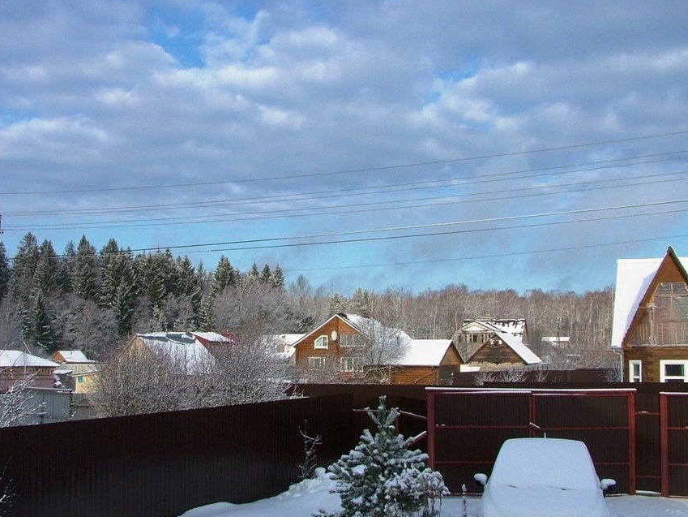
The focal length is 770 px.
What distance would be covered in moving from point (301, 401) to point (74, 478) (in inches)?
258

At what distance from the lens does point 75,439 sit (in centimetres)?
974

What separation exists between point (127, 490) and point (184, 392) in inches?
376

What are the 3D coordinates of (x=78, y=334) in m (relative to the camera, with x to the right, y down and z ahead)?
(-26.48, 7.58, 75.67)

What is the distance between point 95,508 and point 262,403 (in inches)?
190

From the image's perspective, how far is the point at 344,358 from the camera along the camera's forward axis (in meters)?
57.6

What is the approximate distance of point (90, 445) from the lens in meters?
9.98

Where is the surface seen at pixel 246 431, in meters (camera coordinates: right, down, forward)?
(-1.74, 3.09, 13.66)

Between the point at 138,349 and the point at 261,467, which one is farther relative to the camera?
the point at 138,349

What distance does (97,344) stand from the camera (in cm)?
7360

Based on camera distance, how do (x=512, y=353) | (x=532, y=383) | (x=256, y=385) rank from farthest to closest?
(x=512, y=353)
(x=532, y=383)
(x=256, y=385)

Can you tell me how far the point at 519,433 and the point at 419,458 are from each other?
6.08 metres

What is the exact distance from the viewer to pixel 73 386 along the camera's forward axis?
176ft

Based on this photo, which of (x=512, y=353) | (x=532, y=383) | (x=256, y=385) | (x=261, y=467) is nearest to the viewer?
(x=261, y=467)

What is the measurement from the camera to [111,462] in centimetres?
1032

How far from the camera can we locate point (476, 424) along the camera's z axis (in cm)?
1599

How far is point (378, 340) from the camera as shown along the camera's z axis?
183ft

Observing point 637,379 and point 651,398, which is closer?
point 651,398

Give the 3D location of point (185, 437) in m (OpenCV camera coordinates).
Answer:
(-2.49, 2.81, 11.96)

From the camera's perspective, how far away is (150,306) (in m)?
77.6

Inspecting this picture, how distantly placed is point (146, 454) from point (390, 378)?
43047 mm

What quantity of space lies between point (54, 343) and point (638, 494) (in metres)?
67.9
